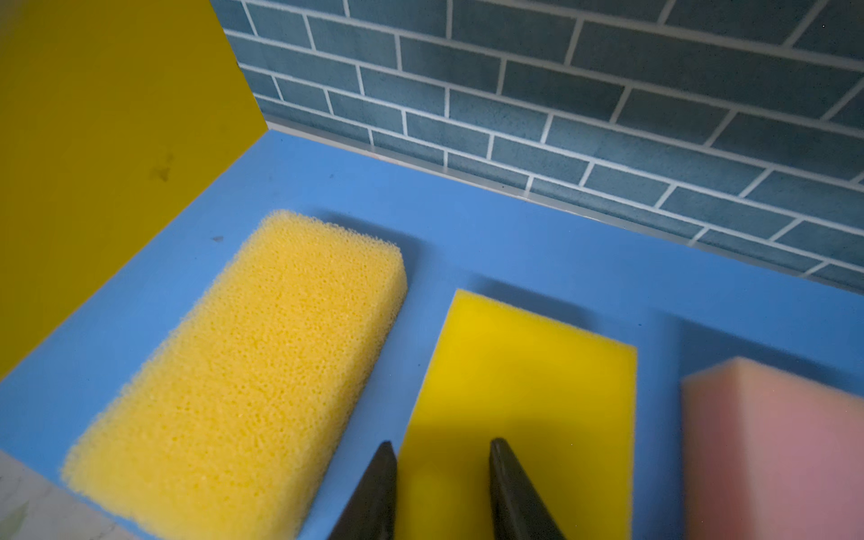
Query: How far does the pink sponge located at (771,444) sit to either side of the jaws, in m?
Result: Around 0.107 m right.
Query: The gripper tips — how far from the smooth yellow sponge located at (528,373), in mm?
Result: 39 mm from the fingertips.
